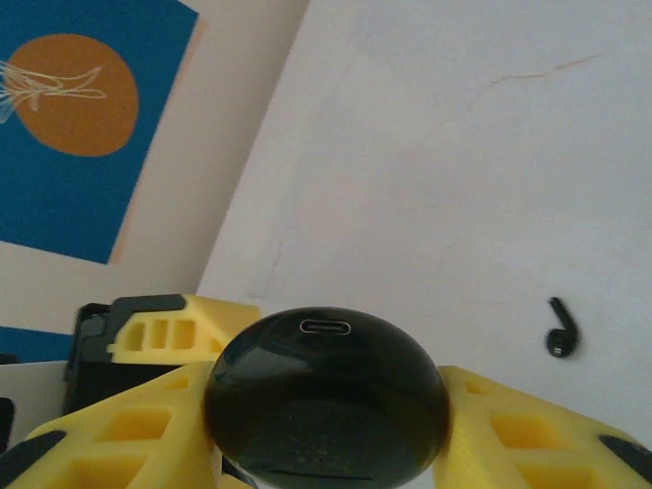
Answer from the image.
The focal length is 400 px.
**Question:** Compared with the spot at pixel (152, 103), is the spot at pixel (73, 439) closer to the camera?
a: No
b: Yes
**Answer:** b: Yes

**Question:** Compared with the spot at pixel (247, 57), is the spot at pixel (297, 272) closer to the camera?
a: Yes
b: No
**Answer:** a: Yes

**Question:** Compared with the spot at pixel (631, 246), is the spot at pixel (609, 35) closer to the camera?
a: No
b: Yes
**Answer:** a: No

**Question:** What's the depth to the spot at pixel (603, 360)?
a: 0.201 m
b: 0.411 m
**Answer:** a: 0.201 m

